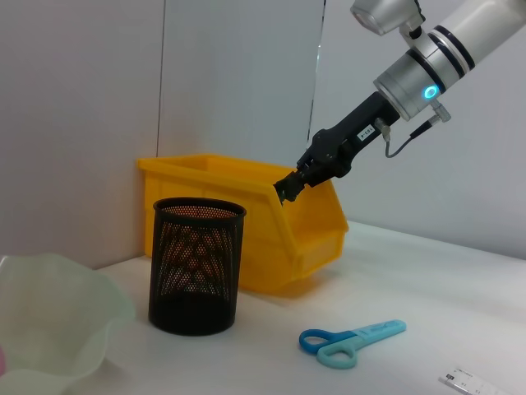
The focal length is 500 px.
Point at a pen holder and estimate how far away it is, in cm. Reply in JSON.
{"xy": [197, 265], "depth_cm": 42.1}
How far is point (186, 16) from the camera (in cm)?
61.3
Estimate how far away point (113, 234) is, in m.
0.577
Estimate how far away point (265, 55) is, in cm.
77.9
